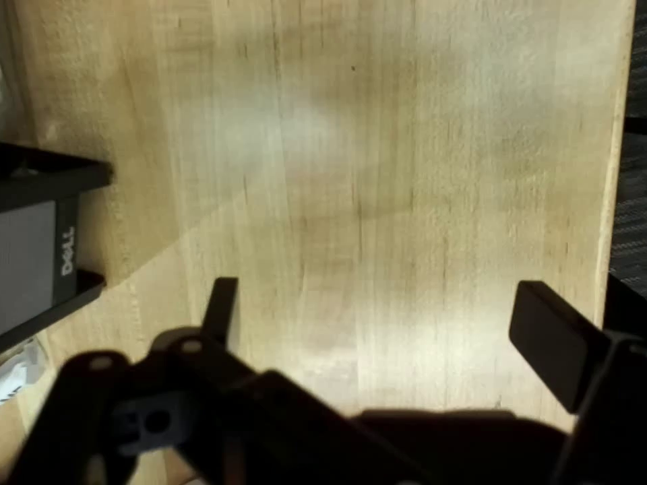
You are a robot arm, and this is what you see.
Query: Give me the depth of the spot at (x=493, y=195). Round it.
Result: 0.21 meters, roughly.
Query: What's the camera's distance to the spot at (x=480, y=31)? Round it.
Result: It's 0.20 meters away.
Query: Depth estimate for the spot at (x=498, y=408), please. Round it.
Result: Close to 0.23 meters.
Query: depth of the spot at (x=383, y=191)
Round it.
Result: I'd estimate 0.21 meters.
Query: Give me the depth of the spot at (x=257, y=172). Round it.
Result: Depth: 0.22 meters.
